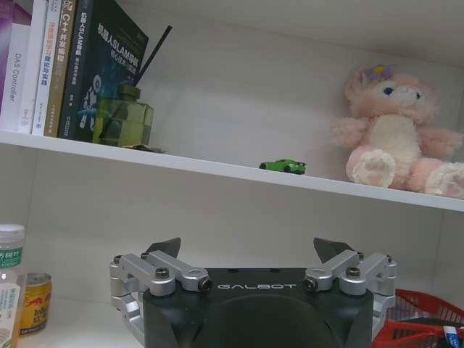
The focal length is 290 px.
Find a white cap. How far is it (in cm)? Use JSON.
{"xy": [11, 233], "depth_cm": 41.8}
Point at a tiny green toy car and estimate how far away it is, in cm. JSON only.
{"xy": [287, 166], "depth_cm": 46.6}
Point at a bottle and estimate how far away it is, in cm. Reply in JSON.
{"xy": [123, 119], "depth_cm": 51.1}
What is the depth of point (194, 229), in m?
0.653
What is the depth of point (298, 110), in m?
0.659
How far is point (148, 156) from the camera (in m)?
0.404
